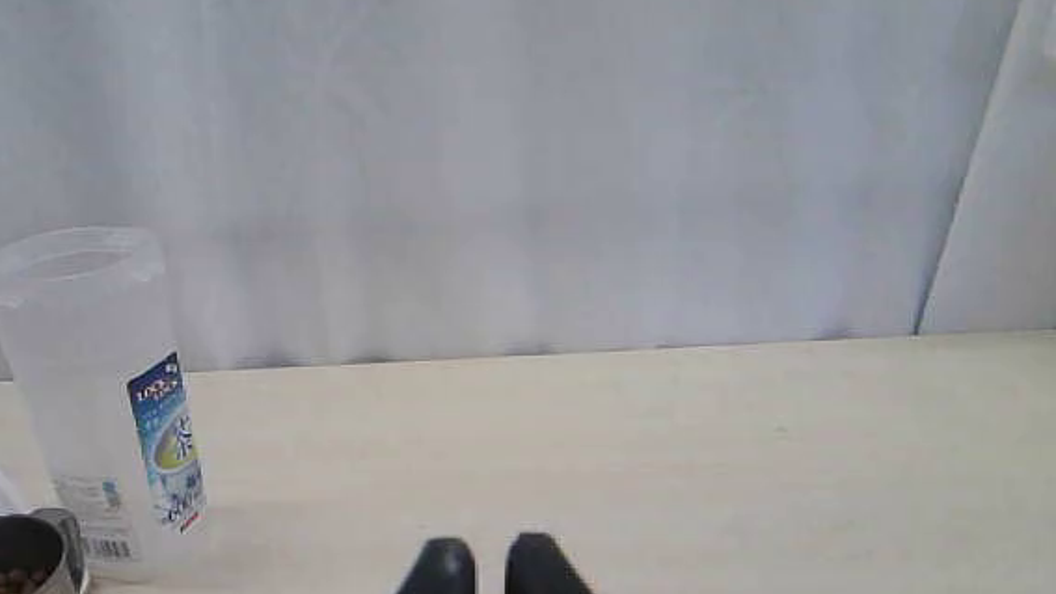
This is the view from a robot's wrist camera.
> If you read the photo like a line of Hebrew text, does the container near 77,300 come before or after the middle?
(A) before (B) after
(B)
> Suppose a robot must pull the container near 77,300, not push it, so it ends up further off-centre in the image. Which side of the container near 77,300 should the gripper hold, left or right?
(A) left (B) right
(A)
